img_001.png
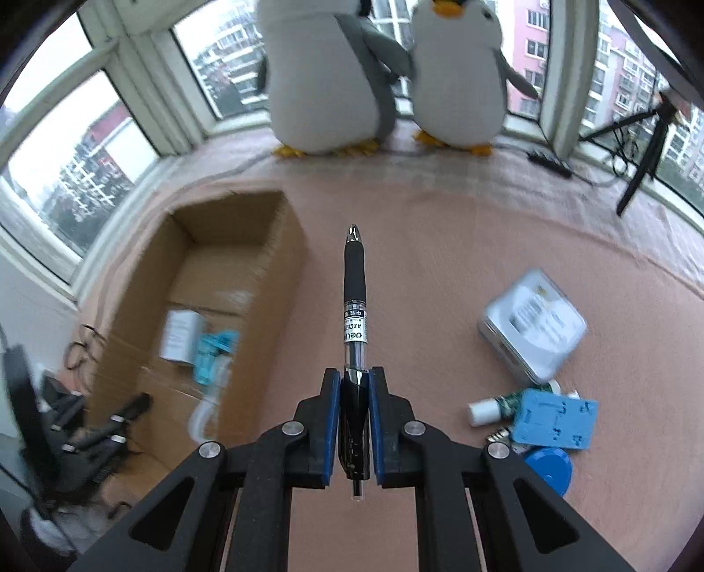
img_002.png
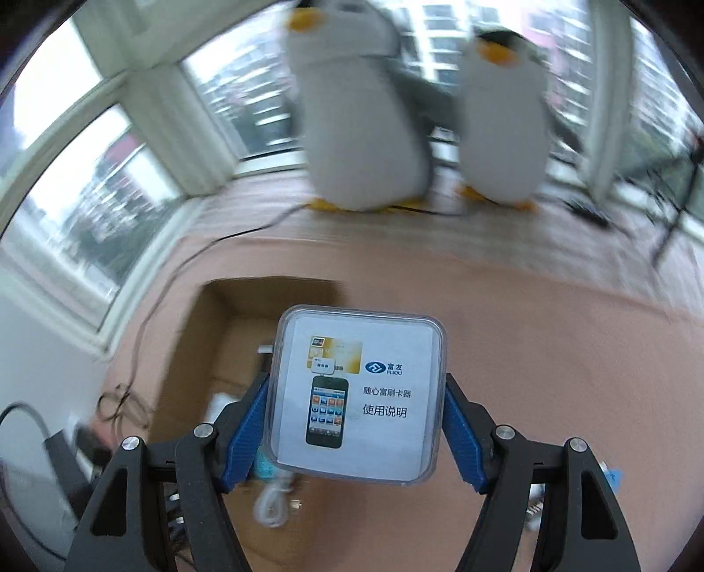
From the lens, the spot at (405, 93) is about 20.8 centimetres away.
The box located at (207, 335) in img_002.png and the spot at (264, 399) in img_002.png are 20.9 centimetres apart.
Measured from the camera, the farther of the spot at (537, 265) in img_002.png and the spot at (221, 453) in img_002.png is the spot at (537, 265) in img_002.png.
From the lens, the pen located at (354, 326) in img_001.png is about 12.1 centimetres away.
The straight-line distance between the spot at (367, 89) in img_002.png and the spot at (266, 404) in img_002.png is 27.1 centimetres.
